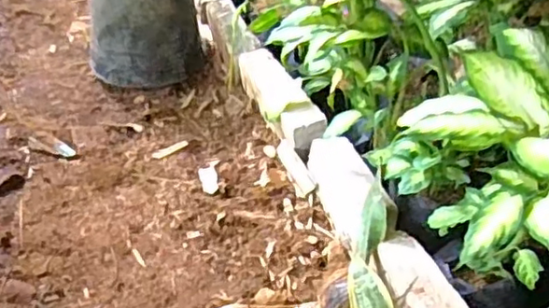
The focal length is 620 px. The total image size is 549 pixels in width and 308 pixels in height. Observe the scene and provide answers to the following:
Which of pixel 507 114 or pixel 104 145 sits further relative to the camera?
pixel 104 145

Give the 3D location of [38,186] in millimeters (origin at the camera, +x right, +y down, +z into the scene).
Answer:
(-514, 70, 1325)

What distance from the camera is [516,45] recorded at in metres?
0.932

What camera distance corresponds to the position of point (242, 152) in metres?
1.460

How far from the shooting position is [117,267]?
1158mm

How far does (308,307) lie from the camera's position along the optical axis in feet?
3.536

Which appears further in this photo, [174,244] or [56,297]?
[174,244]

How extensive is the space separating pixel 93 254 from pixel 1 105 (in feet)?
1.942

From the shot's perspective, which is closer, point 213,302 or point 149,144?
point 213,302

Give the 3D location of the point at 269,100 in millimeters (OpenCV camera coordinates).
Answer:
(-13, -128, 1507)

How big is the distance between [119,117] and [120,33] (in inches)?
8.39

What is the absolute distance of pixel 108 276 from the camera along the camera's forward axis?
1137mm

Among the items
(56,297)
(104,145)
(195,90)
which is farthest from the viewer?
(195,90)

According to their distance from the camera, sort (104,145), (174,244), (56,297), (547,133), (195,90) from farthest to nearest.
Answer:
(195,90) → (104,145) → (174,244) → (56,297) → (547,133)

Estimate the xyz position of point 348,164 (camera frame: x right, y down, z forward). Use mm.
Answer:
(148, 23, 1247)

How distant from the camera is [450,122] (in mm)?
873

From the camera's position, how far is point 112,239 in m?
1.221

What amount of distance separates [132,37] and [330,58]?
520 millimetres

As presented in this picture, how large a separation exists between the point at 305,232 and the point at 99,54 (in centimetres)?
82.2

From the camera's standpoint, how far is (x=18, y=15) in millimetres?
1947

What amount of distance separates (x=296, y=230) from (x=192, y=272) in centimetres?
22.3

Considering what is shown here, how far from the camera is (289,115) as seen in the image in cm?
135.8

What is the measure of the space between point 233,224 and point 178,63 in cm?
57.7
